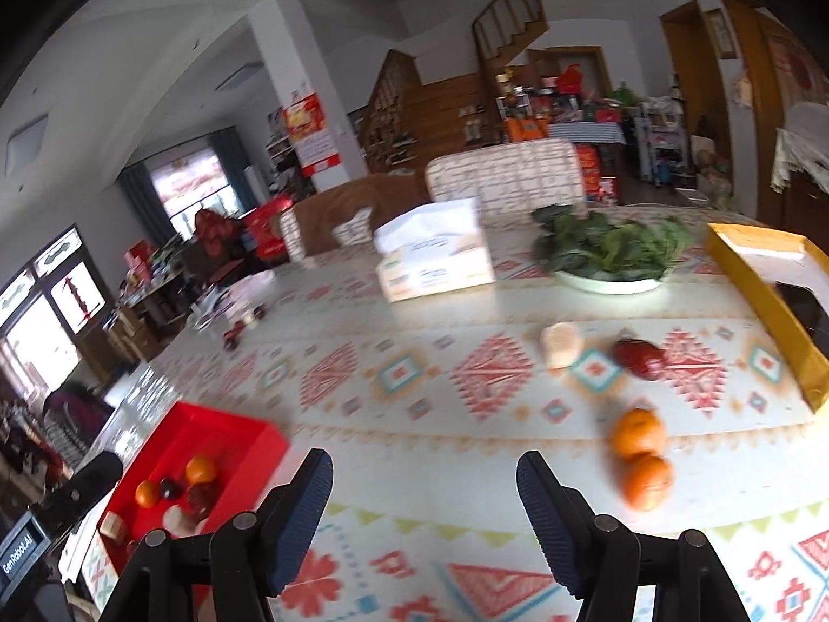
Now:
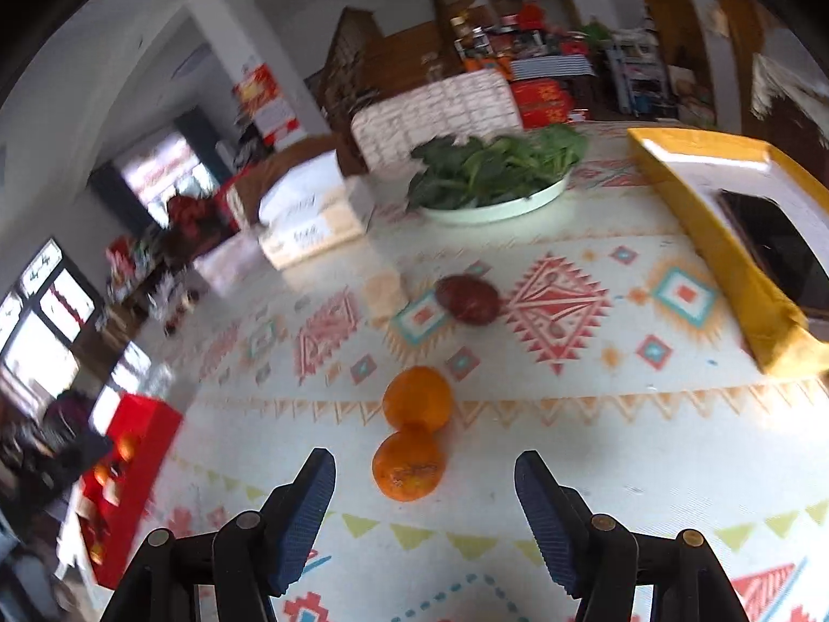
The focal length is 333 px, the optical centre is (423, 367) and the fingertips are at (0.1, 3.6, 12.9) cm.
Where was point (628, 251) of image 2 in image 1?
[727, 331]
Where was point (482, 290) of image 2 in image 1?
[658, 352]
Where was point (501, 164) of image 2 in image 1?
[638, 247]
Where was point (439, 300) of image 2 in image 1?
[609, 357]
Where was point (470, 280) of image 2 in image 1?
[647, 343]
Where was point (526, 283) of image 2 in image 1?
[667, 349]
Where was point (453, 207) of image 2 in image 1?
[587, 275]
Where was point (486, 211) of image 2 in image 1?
[621, 285]
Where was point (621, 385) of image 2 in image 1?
[744, 424]
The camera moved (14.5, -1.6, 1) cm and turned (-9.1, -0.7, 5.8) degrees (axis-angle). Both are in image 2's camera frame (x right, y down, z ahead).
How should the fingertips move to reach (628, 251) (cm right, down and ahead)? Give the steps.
In image 1: (727, 331)
Lens distortion: too large to triangulate
Depth ≈ 19.9 cm
Right of the camera ≈ 15.1 cm
Down from the camera ≈ -8.5 cm
From the fingertips = (right, down, depth) − fingertips = (15.1, -8.5, 19.9) − (0.1, 3.6, 12.9) = (15.0, -12.1, 7.0) cm
Between the fingers? no
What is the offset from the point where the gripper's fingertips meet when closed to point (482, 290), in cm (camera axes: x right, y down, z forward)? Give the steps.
In image 1: (658, 352)
Lens distortion: too large to triangulate
Depth ≈ 19.1 cm
Right of the camera ≈ 3.5 cm
Down from the camera ≈ -4.6 cm
From the fingertips = (right, down, depth) − fingertips = (3.5, -4.6, 19.1) − (0.1, 3.6, 12.9) = (3.4, -8.2, 6.2) cm
Between the fingers? no
